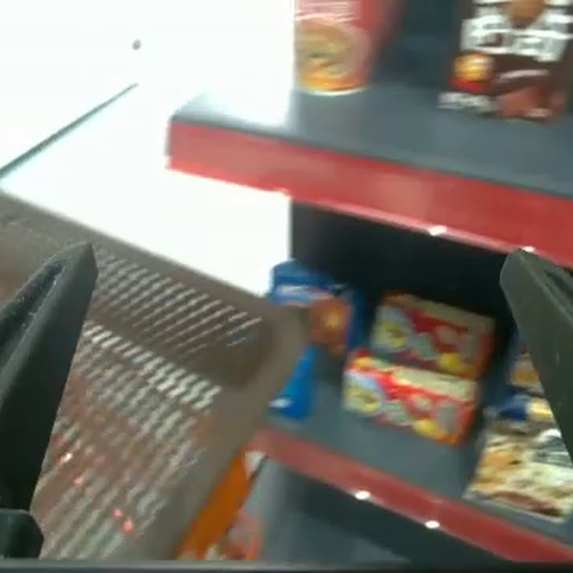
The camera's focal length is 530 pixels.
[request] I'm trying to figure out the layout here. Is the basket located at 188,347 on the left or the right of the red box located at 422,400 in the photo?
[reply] Left.
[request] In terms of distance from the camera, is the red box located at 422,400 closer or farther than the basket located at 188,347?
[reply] Farther.
